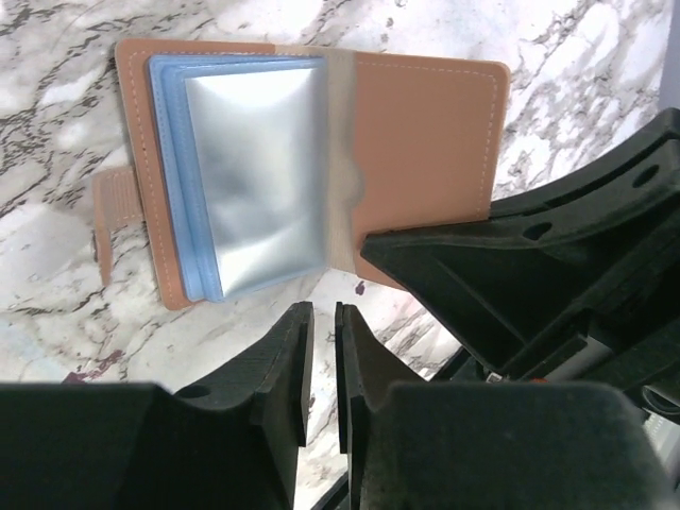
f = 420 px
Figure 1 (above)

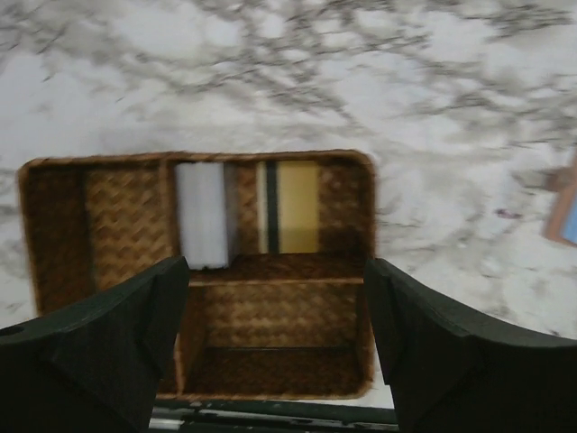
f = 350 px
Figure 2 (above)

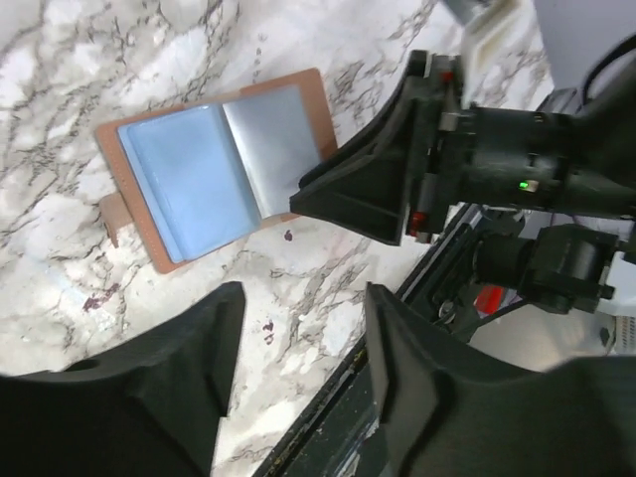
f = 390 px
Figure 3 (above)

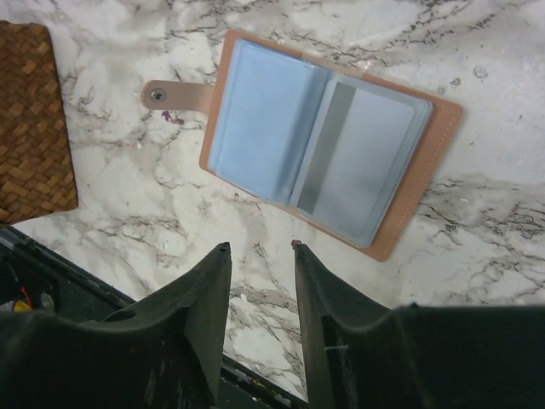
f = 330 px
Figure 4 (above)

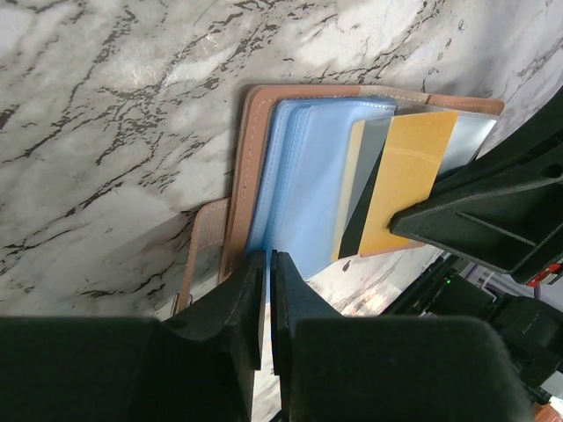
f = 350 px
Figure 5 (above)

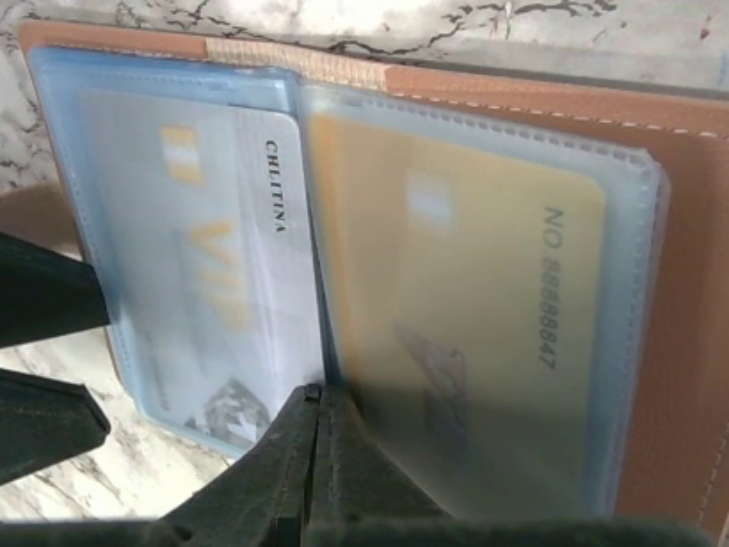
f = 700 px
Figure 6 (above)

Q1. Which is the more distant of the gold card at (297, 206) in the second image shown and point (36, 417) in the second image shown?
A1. gold card at (297, 206) in the second image shown

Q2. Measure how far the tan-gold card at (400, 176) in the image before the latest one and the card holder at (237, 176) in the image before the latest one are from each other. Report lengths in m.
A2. 0.089

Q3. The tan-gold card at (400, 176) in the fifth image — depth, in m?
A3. 0.172

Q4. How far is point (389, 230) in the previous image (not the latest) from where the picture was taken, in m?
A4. 0.194

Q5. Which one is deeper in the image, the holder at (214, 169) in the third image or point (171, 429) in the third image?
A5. holder at (214, 169) in the third image

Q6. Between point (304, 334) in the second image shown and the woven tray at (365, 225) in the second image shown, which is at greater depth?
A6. point (304, 334) in the second image shown

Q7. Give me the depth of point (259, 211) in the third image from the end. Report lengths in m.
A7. 0.258

